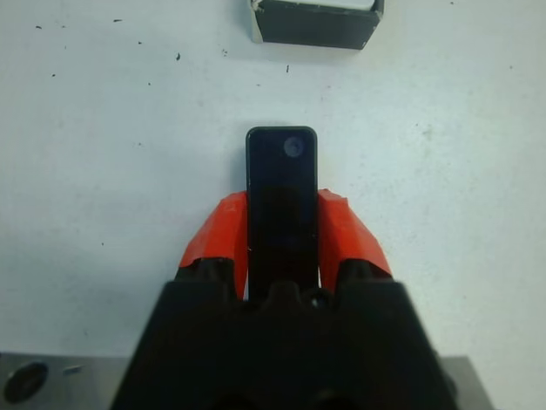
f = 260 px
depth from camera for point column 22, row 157 11.5 cm
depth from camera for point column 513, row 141 11.4 cm
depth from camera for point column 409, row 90 11.5 cm
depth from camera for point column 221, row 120 11.6 cm
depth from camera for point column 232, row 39 11.7 cm
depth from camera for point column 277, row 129 10.6 cm
